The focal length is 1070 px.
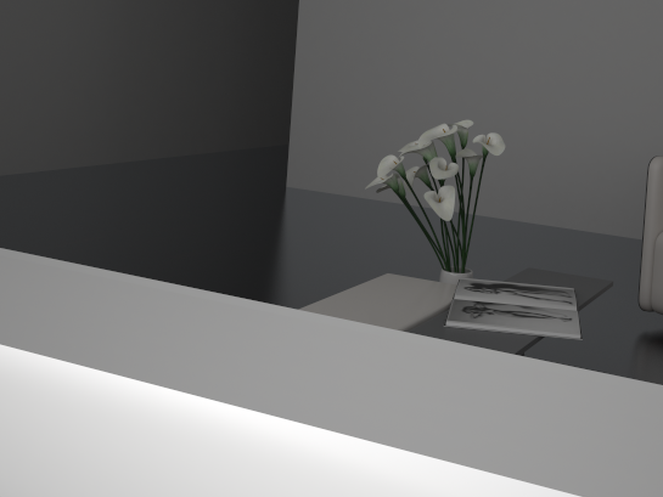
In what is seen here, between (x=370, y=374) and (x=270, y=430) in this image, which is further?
(x=370, y=374)

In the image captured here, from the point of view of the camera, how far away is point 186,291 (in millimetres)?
796

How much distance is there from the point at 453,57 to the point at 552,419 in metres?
6.20

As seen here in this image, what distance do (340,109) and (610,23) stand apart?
1868 millimetres

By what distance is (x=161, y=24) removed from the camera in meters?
7.96

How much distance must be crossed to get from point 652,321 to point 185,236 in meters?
2.32

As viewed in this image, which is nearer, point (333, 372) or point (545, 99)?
point (333, 372)

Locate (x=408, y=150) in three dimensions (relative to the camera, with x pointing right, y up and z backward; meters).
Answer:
(0.25, 0.31, -3.46)

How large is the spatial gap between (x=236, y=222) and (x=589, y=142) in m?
2.05

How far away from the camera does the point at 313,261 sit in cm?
500

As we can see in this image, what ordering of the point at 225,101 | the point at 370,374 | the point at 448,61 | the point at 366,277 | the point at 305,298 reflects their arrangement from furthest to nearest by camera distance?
the point at 225,101 → the point at 448,61 → the point at 366,277 → the point at 305,298 → the point at 370,374

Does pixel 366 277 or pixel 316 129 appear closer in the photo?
pixel 366 277

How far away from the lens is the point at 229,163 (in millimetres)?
8189

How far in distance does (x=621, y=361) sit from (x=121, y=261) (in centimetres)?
220

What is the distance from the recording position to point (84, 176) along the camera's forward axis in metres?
7.11

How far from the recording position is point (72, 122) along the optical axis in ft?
24.2

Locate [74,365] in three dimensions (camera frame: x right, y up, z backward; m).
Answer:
(-0.10, -0.04, -0.43)

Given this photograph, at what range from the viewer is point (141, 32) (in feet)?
25.5

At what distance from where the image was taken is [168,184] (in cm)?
702

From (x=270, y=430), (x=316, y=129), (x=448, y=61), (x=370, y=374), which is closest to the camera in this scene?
(x=270, y=430)

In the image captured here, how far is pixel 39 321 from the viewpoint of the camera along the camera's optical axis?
487 millimetres

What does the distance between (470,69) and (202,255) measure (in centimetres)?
227

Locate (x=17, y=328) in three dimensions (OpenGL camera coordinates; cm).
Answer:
(-13, -3, -48)
